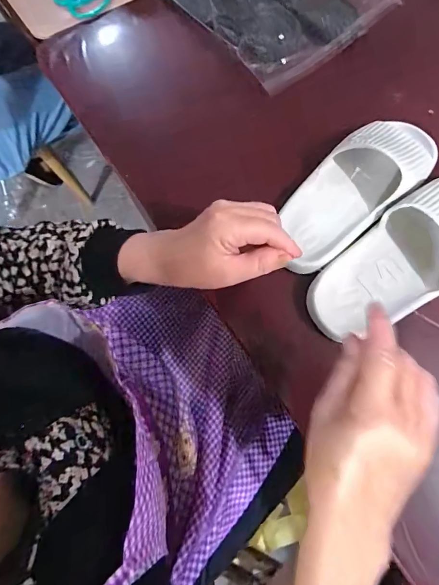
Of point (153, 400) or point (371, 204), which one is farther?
point (153, 400)

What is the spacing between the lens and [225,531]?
54.5cm

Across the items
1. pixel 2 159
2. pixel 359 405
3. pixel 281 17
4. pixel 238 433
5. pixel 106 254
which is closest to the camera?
pixel 359 405

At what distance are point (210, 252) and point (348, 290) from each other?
18.5cm

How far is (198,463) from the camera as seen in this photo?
54.5 cm

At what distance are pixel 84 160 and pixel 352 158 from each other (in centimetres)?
117.4

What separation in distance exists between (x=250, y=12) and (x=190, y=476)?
0.630 m

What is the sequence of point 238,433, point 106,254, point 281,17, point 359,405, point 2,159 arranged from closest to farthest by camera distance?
point 359,405
point 106,254
point 281,17
point 238,433
point 2,159

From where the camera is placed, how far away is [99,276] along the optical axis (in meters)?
0.387

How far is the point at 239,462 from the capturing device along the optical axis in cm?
56.9

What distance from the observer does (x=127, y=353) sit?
0.567 m

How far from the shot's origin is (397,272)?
40.0cm

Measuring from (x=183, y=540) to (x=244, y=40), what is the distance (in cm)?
62.2

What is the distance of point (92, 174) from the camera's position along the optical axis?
1.303m

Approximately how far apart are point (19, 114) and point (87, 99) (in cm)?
30.9

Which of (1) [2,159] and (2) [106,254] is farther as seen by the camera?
(1) [2,159]

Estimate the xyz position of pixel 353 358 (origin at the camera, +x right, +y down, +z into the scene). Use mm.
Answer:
(98, 41, 275)

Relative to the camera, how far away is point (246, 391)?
23.80 inches

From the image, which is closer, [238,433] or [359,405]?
[359,405]

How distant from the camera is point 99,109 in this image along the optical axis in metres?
0.601

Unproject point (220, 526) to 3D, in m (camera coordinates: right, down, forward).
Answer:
(0.009, 0.264, 0.541)

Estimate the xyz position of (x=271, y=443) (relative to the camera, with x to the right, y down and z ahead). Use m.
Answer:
(0.080, 0.196, 0.593)

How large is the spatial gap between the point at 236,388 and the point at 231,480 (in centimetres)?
10.7
